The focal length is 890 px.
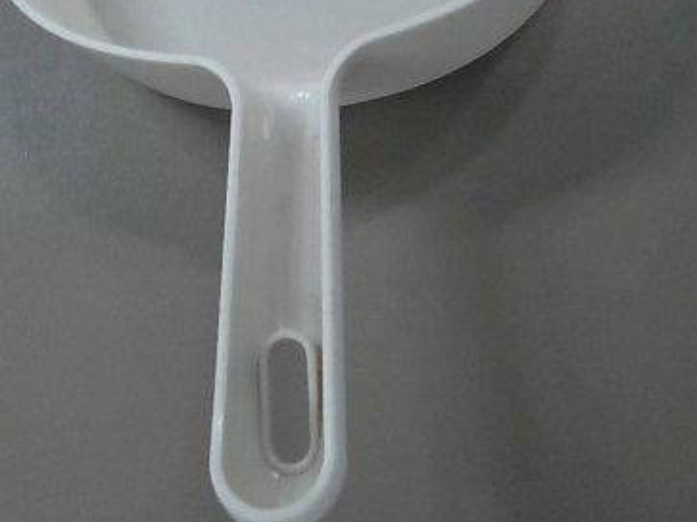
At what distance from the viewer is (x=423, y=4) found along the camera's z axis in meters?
0.319

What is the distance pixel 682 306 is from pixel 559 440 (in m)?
0.058

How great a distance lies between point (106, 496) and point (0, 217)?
4.33 inches

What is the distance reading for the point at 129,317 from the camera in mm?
314

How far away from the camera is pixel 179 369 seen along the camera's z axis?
0.308 metres

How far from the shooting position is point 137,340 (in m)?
0.313

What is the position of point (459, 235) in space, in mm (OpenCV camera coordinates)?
(38, -9, 303)

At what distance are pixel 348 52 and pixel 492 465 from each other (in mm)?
136

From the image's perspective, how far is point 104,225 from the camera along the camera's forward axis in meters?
0.323

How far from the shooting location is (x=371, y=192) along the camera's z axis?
31.0 cm

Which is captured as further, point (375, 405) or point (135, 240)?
point (135, 240)

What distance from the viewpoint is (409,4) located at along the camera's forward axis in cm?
31.9

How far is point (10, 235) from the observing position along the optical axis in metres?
0.328

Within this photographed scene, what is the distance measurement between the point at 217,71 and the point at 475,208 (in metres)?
0.100

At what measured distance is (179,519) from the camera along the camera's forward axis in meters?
0.298

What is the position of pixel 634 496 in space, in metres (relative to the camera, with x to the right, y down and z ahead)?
(0.088, 0.072, 0.277)

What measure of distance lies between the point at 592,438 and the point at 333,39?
0.537 feet

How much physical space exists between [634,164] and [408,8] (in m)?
0.097

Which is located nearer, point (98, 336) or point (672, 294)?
point (672, 294)

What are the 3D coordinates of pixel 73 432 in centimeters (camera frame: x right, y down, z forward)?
(-9.5, 5.9, 30.9)

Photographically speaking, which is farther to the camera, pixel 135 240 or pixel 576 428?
pixel 135 240
